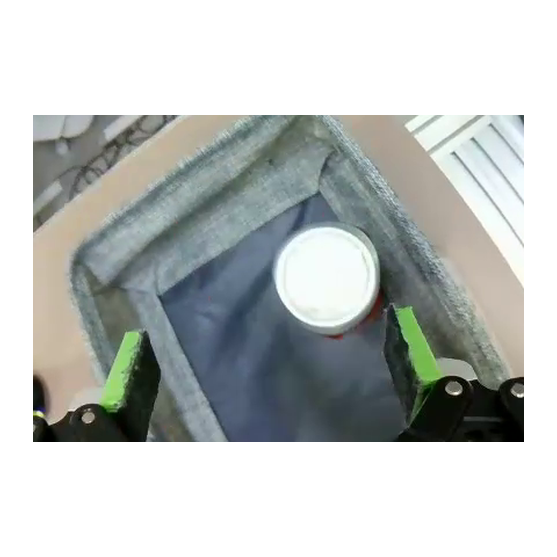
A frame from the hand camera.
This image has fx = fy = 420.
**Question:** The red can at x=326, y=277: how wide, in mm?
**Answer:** 48

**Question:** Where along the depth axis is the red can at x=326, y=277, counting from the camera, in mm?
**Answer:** 186

